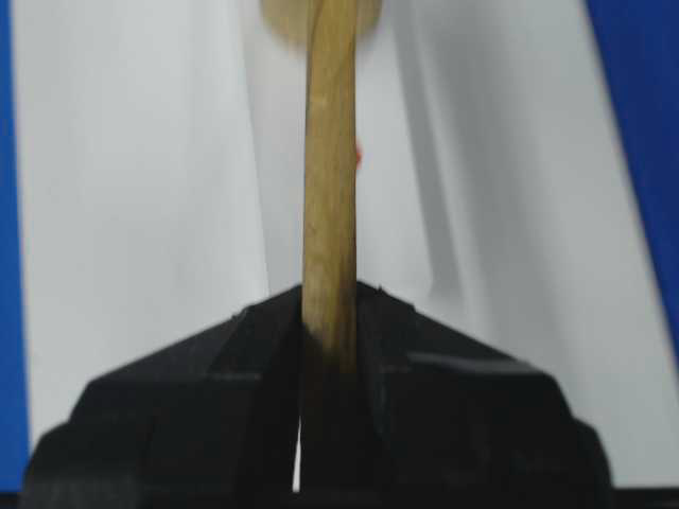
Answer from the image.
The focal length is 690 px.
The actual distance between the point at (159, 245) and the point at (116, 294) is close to 1 in.
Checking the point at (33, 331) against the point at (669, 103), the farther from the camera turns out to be the point at (669, 103).
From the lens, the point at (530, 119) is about 11 in away.
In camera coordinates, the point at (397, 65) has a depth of 11 in.
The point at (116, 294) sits 10 in from the camera.
